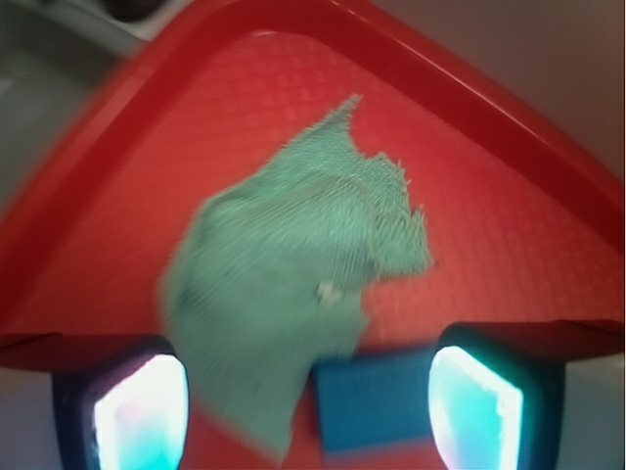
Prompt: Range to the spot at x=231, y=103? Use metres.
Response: Around 0.136 m.

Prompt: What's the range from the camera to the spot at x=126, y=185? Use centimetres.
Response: About 12.7 cm.

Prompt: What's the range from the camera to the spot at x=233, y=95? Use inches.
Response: Around 5.4 in.

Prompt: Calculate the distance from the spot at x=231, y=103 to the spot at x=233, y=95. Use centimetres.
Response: It comes to 0.4 cm.

